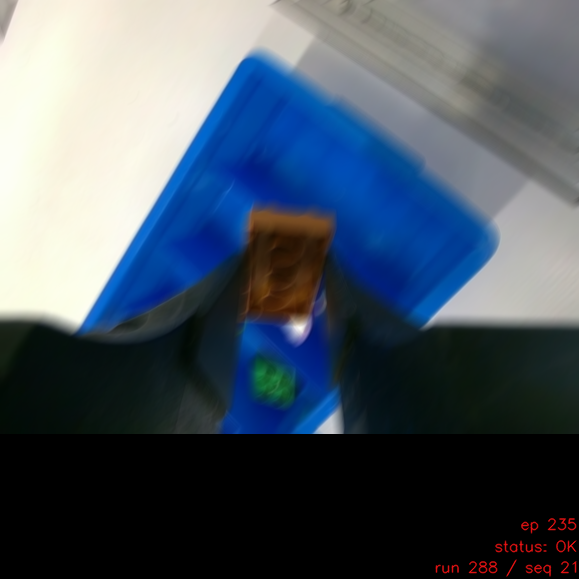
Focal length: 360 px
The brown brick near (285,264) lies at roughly 14.3 cm from the camera.
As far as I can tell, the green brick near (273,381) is 32.0 cm from the camera.
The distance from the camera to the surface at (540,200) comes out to 26.1 cm.
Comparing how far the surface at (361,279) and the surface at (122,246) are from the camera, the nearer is the surface at (361,279).
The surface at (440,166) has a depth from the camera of 28.2 cm.
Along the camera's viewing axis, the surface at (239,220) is 33.8 cm out.
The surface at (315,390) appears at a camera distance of 26.8 cm.
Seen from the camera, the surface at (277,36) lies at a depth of 31.5 cm.
